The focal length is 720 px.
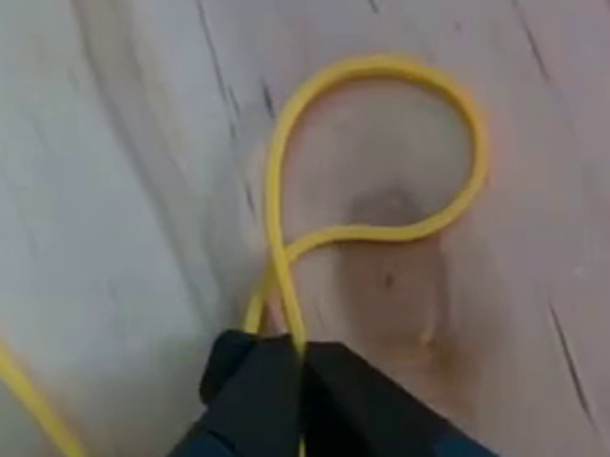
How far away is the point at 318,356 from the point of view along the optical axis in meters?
0.10

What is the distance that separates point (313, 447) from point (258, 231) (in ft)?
0.13

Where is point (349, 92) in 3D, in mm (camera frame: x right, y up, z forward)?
(7, 23, 122)

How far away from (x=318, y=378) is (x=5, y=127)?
71 mm

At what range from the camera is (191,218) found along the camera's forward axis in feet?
0.39

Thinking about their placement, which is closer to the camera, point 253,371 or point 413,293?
point 253,371

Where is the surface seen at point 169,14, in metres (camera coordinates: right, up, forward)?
(-0.024, 0.037, 0.123)

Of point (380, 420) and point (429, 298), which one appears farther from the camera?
point (429, 298)

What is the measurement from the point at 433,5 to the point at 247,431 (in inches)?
3.21

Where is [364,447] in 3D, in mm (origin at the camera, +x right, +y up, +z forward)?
(6, -22, 72)

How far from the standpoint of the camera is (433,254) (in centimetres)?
11.7

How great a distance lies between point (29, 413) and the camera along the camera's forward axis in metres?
0.11

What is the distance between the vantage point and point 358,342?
115 mm

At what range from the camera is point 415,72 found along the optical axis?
12.0 centimetres

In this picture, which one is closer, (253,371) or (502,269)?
(253,371)

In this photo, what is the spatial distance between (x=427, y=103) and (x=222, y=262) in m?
0.04

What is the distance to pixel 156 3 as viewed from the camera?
123 millimetres

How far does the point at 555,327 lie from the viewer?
0.380 ft

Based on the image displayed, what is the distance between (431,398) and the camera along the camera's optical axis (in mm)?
113
